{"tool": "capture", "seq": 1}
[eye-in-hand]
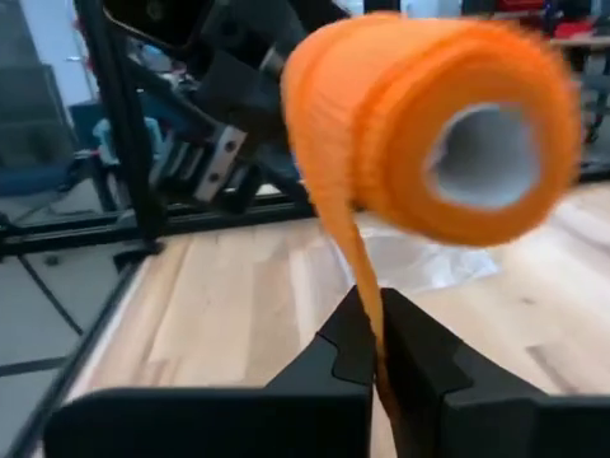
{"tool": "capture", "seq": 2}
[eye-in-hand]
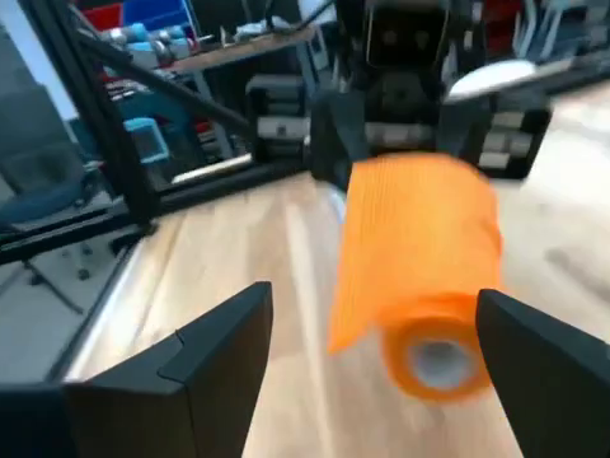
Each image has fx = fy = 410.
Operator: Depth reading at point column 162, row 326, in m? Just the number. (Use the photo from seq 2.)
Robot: 0.342
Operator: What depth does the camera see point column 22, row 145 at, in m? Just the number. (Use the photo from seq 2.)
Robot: 2.534
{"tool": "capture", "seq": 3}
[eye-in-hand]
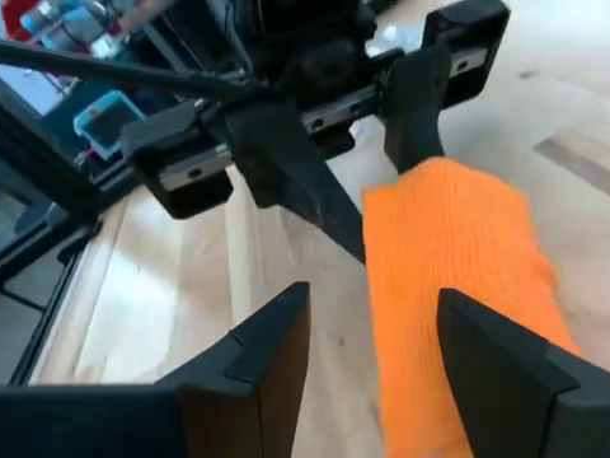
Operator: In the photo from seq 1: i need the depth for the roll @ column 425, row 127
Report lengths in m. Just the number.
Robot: 0.067
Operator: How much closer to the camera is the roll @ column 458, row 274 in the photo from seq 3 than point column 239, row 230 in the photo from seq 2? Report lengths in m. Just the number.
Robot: 0.339
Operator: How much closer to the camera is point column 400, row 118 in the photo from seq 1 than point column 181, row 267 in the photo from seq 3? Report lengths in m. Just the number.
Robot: 0.237
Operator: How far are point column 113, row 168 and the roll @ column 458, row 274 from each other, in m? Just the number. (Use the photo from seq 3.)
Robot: 0.512
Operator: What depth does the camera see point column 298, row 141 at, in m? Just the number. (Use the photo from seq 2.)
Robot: 0.269
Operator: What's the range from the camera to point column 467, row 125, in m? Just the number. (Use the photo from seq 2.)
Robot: 0.217
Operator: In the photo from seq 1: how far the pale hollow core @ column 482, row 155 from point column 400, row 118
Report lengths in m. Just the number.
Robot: 0.018
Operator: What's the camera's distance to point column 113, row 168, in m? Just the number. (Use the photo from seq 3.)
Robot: 0.537
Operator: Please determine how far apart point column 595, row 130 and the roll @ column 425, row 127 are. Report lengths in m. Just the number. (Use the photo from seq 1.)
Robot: 4.251
